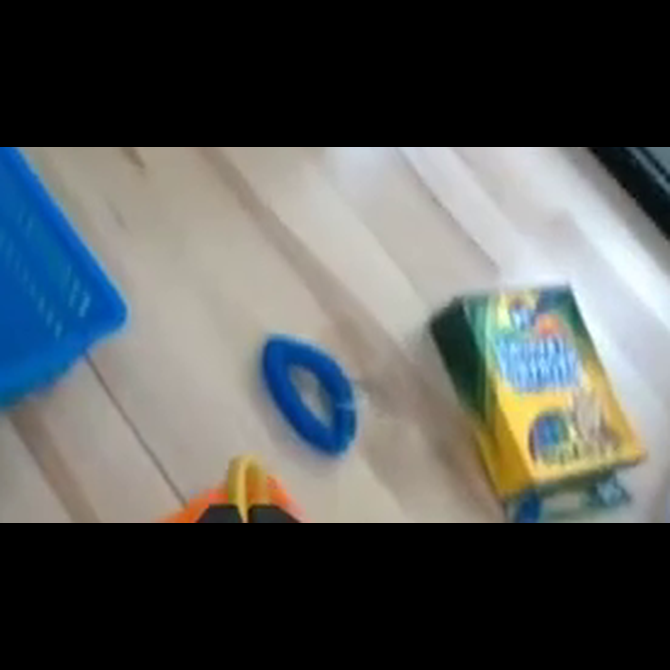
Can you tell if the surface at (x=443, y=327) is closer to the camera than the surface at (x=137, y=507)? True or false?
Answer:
False.
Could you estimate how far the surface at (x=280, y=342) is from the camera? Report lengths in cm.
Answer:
37.7cm.
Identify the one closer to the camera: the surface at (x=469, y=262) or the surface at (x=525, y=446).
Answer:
The surface at (x=525, y=446).
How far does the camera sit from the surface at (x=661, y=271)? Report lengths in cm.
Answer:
51.8cm.
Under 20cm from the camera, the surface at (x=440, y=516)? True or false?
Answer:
False.
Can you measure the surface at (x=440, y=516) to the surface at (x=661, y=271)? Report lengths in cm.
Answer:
23.4cm.
